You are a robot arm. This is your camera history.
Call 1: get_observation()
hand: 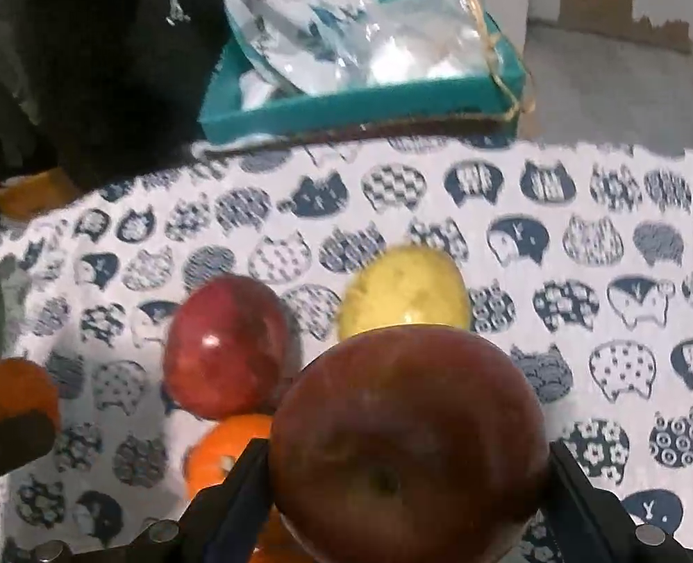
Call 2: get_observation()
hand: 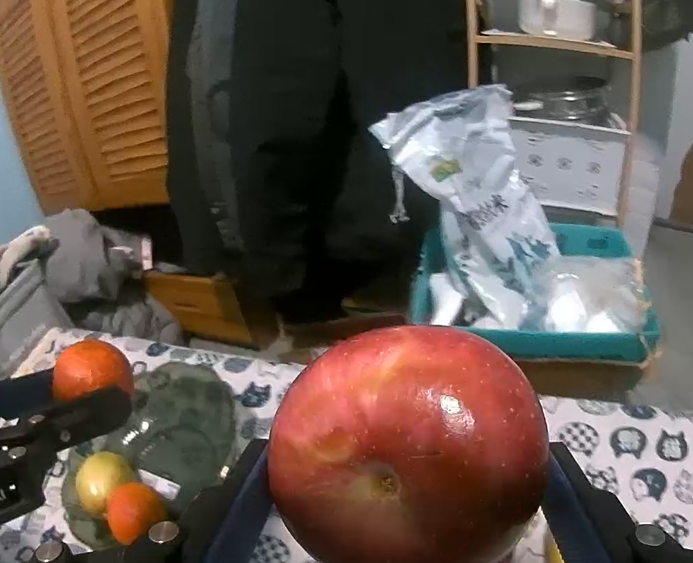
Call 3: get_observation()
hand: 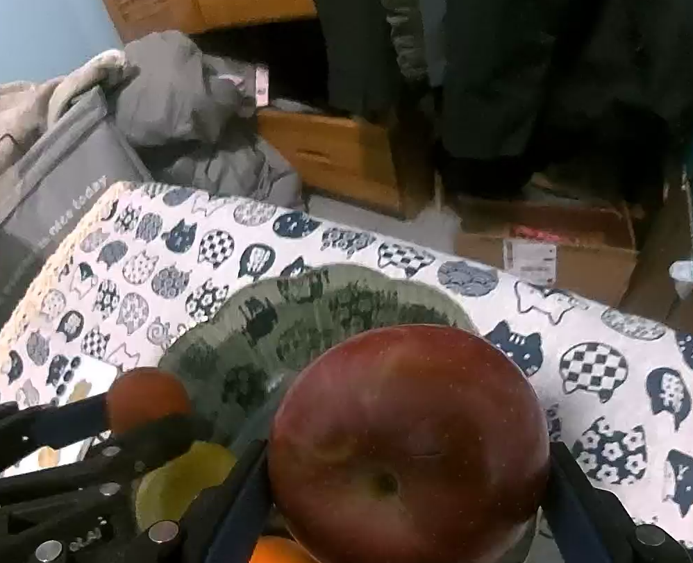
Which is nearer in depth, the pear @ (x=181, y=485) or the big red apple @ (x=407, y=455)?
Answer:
the big red apple
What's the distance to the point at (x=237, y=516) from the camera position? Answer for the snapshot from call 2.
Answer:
8.2 centimetres
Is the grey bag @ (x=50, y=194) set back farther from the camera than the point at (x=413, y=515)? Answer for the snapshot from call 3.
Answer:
yes
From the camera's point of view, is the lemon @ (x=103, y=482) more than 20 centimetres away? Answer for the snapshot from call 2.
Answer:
yes
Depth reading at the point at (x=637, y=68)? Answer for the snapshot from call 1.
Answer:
104.0 centimetres
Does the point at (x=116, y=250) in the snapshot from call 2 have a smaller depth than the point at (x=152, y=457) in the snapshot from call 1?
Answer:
no
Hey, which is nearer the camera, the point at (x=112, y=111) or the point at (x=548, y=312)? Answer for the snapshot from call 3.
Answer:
the point at (x=548, y=312)
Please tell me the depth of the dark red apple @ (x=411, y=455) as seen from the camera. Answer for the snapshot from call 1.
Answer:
8.3 centimetres
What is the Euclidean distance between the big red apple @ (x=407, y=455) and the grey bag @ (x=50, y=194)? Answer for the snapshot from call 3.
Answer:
53.9 centimetres
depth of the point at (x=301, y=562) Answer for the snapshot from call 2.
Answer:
30.0 centimetres
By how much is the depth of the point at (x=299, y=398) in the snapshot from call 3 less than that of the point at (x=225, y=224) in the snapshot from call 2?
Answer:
64.4 centimetres
